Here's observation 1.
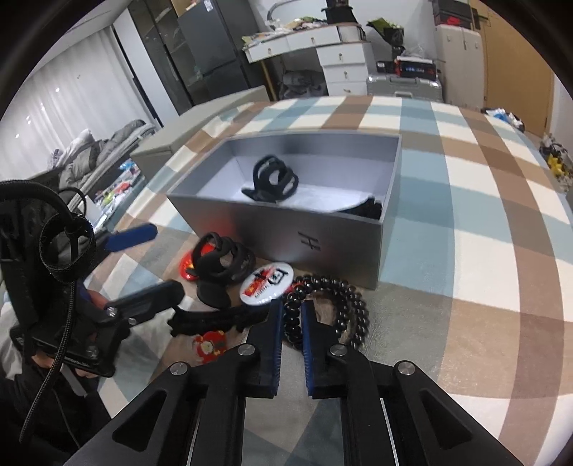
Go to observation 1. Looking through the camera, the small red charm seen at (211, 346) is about 12.9 centimetres away.
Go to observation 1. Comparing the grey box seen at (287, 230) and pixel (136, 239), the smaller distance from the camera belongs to the grey box seen at (287, 230).
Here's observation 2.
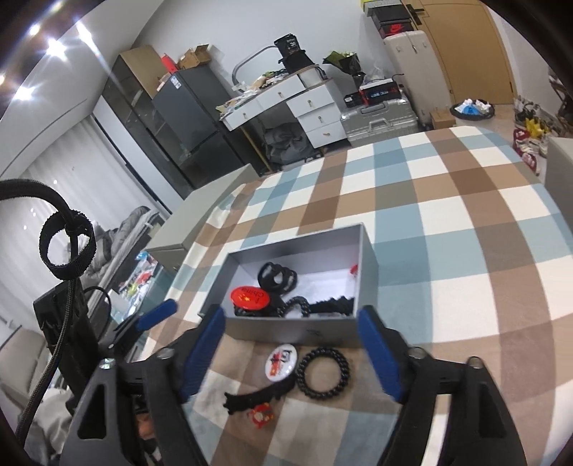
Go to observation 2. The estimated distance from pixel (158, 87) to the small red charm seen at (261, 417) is 266.0 centimetres.
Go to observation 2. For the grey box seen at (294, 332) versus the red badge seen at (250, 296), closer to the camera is the grey box.
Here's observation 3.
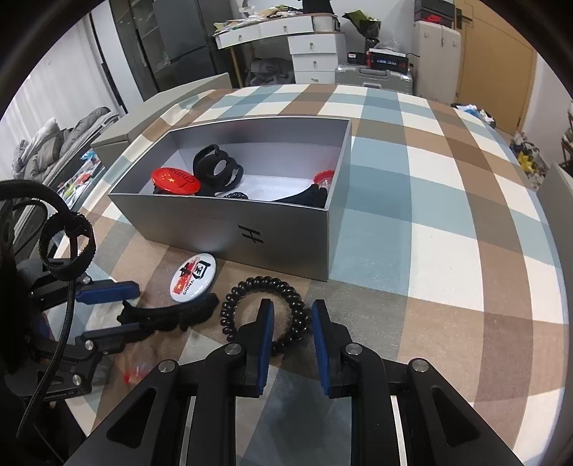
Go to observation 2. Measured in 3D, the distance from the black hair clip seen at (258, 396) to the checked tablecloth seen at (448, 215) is 29.4 centimetres.
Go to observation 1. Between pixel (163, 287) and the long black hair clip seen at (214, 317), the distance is 4.7 centimetres.
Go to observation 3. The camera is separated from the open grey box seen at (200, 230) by 13.2 centimetres.
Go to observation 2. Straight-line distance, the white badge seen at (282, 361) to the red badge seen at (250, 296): 7.6 centimetres.
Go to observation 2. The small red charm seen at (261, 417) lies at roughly 15.7 centimetres from the camera.
